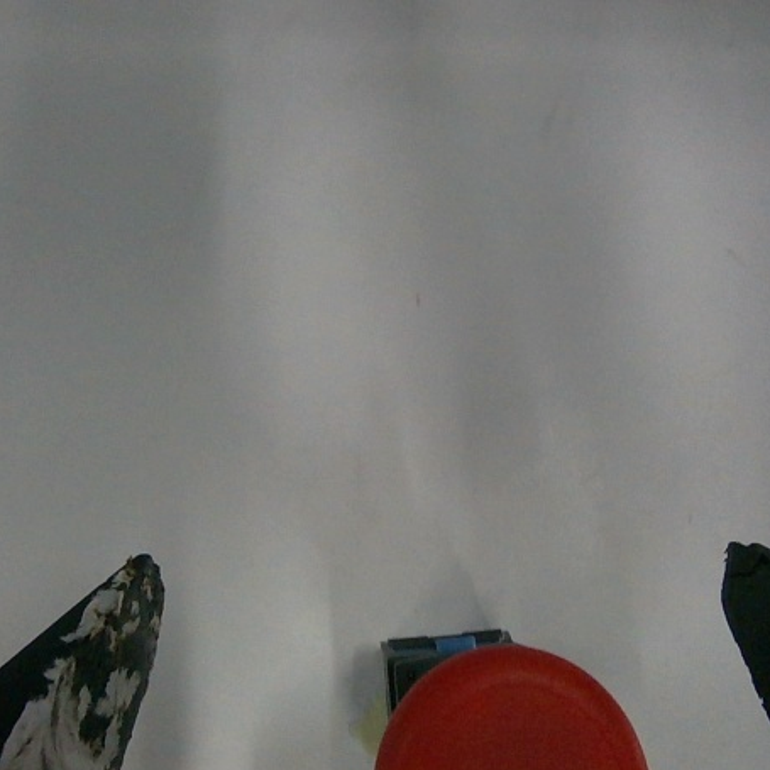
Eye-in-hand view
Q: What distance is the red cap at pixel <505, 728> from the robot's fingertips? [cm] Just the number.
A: 2.2
